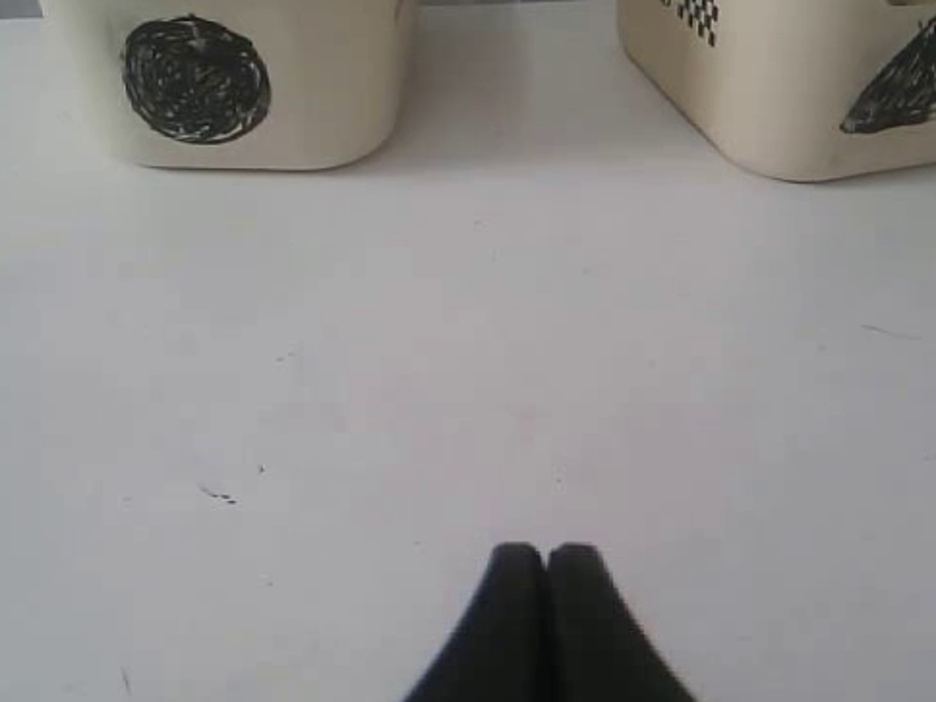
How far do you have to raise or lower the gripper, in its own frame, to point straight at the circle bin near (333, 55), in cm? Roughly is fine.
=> The gripper's vertical error to the circle bin near (333, 55), expressed in its own frame, is 5 centimetres up.
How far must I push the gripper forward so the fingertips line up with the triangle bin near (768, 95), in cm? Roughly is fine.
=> Around 37 centimetres to go.
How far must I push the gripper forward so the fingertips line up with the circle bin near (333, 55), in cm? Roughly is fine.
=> Around 36 centimetres to go.
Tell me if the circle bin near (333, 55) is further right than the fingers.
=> no
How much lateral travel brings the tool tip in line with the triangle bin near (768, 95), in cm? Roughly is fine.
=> Roughly 11 centimetres to the right for the triangle bin near (768, 95).
